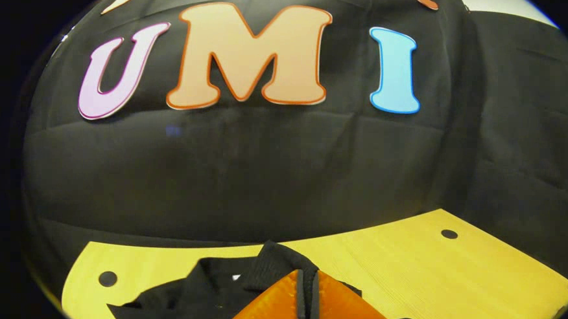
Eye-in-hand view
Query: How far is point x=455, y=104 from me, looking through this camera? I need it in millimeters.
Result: approx. 449 millimeters
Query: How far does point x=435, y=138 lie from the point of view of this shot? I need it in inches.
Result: approx. 19.2 inches
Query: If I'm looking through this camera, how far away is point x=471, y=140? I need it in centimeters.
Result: approx. 47.8 centimeters
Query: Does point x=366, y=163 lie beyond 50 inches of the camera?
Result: no
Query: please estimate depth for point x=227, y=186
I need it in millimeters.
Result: approx. 417 millimeters
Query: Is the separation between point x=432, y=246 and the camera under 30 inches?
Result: yes
